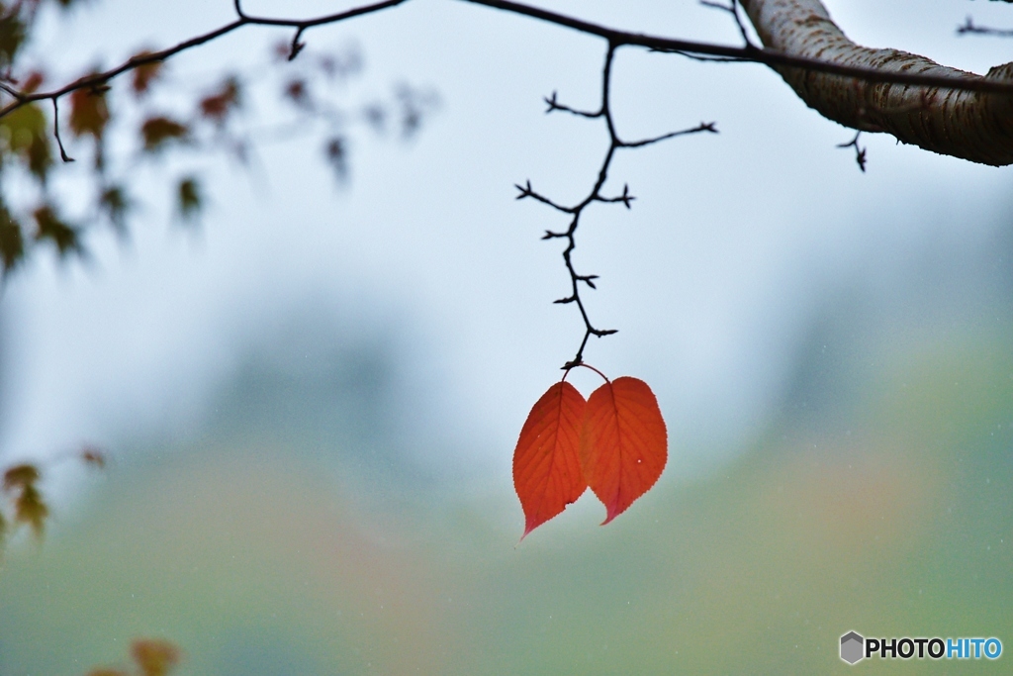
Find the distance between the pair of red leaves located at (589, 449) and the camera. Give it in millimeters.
516 mm
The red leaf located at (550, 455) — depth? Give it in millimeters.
527 mm
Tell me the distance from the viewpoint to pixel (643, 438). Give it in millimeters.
516 mm
